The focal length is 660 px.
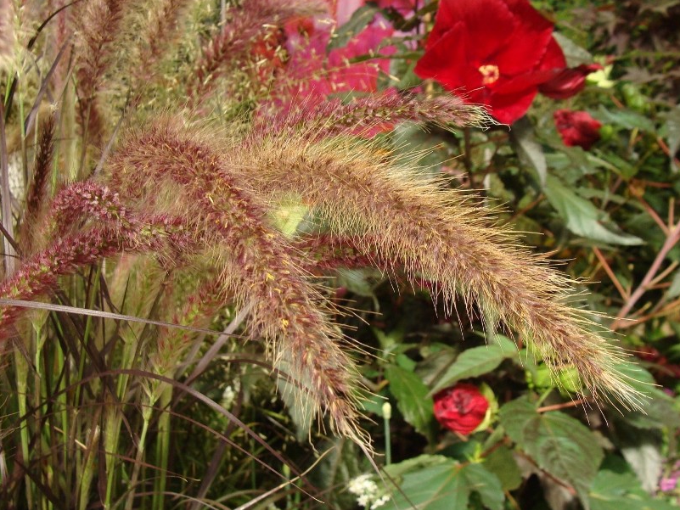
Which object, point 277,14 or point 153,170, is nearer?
point 153,170

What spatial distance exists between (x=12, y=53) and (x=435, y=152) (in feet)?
1.54

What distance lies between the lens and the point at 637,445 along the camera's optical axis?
853mm

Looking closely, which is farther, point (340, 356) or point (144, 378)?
point (144, 378)

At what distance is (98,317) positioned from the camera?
1.68ft

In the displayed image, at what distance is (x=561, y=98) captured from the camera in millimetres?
693

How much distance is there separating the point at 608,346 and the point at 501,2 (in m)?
0.41

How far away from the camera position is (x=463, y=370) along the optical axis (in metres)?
0.70

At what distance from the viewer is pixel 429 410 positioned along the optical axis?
742 mm

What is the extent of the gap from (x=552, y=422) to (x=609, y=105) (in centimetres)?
71

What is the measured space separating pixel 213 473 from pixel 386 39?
1.85 feet

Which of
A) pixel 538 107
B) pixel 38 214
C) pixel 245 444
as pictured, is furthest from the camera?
pixel 538 107

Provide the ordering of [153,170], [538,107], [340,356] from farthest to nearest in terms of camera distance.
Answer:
[538,107]
[153,170]
[340,356]

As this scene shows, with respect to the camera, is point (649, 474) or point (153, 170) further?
point (649, 474)

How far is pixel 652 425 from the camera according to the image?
775 millimetres

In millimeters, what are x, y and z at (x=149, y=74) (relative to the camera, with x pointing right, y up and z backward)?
(-145, 138, -506)

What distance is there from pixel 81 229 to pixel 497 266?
0.84ft

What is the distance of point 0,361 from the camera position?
1.51 ft

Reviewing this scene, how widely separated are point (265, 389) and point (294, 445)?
0.08 metres

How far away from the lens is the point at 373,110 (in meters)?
0.43

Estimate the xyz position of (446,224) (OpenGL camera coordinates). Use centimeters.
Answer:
(6, 2, -35)

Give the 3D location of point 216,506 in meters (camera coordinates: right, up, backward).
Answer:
(-0.10, -0.21, -0.54)

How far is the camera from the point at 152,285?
18.5 inches
